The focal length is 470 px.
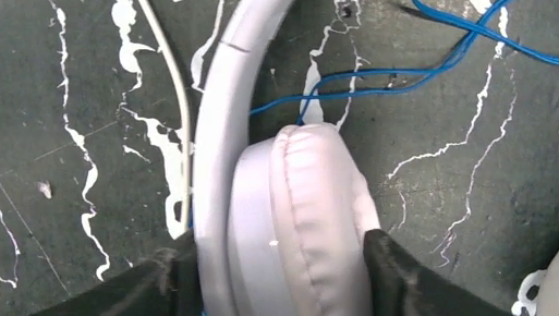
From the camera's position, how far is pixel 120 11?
175 mm

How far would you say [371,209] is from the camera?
0.465 ft

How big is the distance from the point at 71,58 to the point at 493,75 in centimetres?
15.6

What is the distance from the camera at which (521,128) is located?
175mm

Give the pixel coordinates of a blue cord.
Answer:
(515, 46)

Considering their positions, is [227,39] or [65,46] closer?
[227,39]

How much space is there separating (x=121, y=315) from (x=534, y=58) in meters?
0.161

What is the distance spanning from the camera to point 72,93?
18.5 cm

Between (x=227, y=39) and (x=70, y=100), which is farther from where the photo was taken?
(x=70, y=100)

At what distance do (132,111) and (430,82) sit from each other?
11.3 centimetres

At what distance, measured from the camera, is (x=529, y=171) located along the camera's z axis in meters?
0.179

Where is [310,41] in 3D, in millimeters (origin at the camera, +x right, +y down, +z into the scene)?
(11, -42, 173)

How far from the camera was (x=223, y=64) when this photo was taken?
4.61 inches

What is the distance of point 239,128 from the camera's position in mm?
125

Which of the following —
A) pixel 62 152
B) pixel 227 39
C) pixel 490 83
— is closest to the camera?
pixel 227 39

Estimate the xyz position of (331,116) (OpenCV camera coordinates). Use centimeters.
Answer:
(2.0, -1.6, 17.9)

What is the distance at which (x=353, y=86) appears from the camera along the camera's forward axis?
0.176 metres

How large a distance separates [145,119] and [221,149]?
0.243ft
